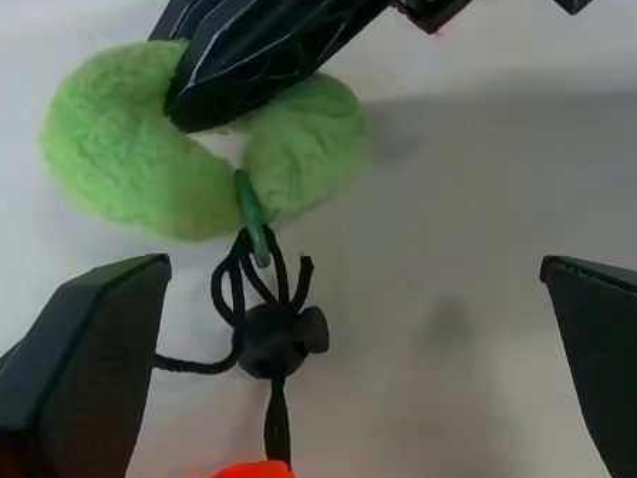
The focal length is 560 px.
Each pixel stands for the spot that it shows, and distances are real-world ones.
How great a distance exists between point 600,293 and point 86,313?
0.075 metres

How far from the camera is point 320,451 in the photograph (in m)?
0.121

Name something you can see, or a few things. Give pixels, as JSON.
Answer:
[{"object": "thin black cord", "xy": [238, 295]}]

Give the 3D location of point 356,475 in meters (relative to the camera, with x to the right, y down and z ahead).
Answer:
(0.008, 0.050, 0.118)

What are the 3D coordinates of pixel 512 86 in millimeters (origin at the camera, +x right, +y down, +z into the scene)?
(62, -49, 180)

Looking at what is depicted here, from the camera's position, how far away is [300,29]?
0.403 ft

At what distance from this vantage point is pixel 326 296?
0.467 feet

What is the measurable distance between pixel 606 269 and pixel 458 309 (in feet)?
0.163

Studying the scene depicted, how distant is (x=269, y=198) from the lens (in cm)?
13.0

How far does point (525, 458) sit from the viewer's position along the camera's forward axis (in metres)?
0.117

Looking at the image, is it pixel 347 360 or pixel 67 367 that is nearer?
pixel 67 367

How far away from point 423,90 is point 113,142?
10.4 cm

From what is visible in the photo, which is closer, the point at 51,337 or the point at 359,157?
the point at 51,337

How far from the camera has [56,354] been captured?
0.214ft

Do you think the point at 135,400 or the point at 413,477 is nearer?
the point at 135,400

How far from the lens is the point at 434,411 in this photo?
0.409 ft

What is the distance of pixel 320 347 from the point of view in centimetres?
12.8

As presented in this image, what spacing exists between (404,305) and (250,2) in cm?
7.9
